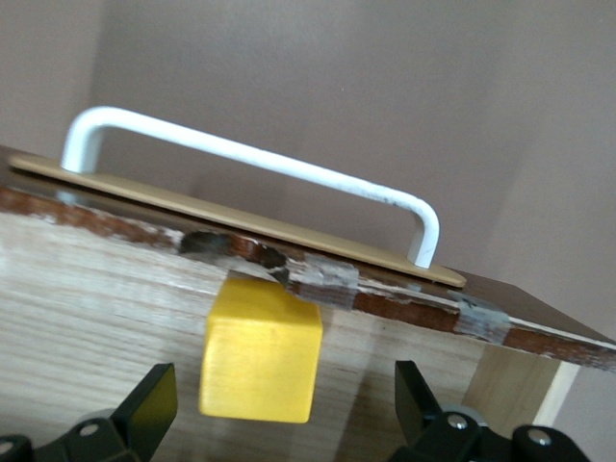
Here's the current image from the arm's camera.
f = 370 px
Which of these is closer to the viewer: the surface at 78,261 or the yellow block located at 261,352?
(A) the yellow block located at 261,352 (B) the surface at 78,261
A
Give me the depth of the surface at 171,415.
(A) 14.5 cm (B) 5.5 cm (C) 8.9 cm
A
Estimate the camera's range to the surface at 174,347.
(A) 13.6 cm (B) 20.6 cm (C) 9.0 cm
B
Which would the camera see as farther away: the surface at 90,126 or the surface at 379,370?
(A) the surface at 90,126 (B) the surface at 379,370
B
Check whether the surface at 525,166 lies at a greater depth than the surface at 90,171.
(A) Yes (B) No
A
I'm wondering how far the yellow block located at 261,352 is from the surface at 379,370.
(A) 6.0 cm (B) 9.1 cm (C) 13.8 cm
B
